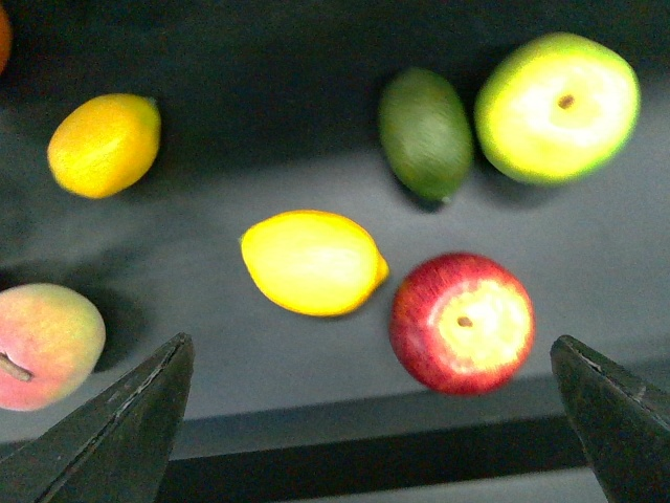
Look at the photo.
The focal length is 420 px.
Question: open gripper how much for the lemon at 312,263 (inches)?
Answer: about 3.0 inches

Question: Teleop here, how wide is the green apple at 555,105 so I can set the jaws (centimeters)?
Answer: about 8.1 centimeters

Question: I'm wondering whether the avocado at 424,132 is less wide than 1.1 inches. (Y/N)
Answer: N

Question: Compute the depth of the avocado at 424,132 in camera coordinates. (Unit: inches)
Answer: about 9.6 inches

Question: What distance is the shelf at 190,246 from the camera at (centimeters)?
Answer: about 30.9 centimeters

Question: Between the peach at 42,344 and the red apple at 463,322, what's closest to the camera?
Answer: the red apple

